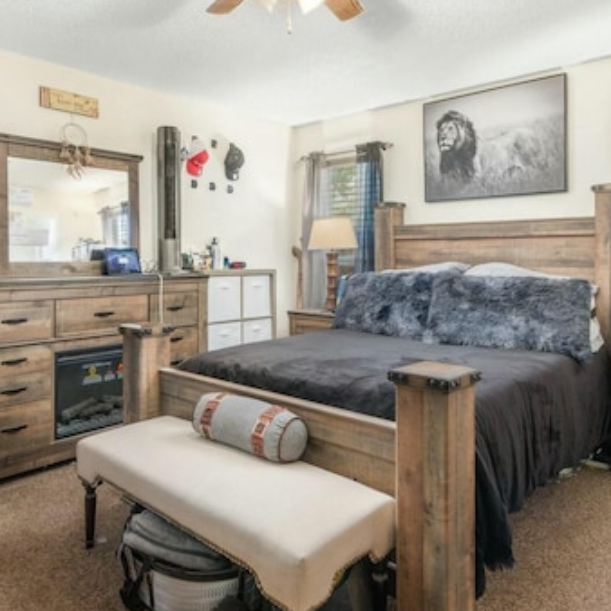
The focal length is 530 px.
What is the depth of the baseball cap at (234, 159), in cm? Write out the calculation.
Edge pixels: (238, 146), (228, 180)
True size ≈ 31.2 cm
Size in the image = sqrt((238 - 228)^2 + (180 - 146)^2) = 35 px
Distance = focal length * true size / size in the image = 530 * 31.2 / 35 = 472.5 cm
